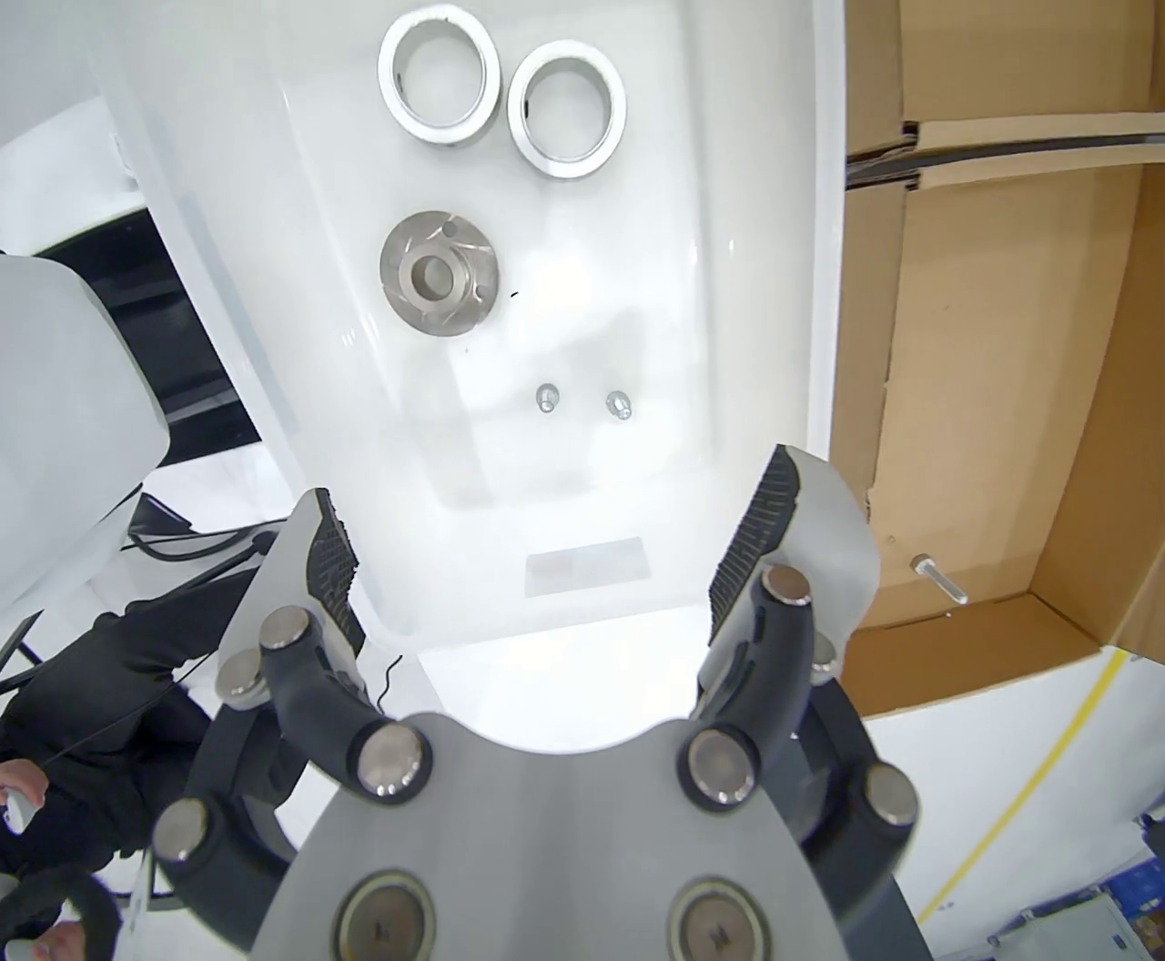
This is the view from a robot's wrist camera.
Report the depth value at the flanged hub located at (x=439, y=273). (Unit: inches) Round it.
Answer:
Approximately 8 inches.
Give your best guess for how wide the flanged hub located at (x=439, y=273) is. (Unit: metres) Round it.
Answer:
Approximately 0.05 metres.
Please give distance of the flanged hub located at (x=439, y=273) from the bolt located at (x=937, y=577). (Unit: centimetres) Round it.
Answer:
Approximately 37 centimetres.
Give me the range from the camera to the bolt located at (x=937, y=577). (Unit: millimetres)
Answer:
Approximately 282 millimetres.
